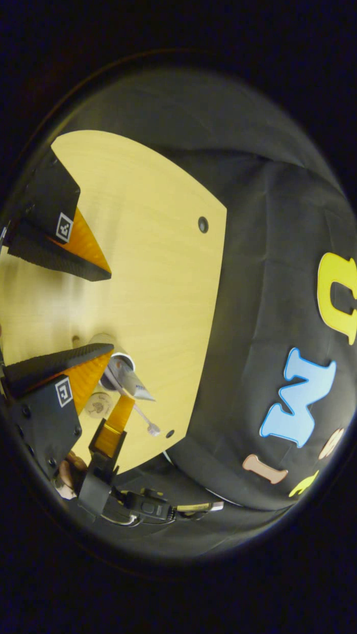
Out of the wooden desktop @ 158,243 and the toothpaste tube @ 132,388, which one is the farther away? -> the wooden desktop
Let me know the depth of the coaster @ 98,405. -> 0.344 m
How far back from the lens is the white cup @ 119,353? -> 0.263 m
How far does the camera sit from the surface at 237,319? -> 0.605 m
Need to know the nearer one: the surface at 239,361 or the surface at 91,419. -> the surface at 91,419
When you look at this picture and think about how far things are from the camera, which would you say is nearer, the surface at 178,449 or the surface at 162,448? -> the surface at 162,448
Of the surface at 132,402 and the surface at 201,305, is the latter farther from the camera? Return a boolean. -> true
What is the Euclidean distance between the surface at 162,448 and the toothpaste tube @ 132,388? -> 0.727 m
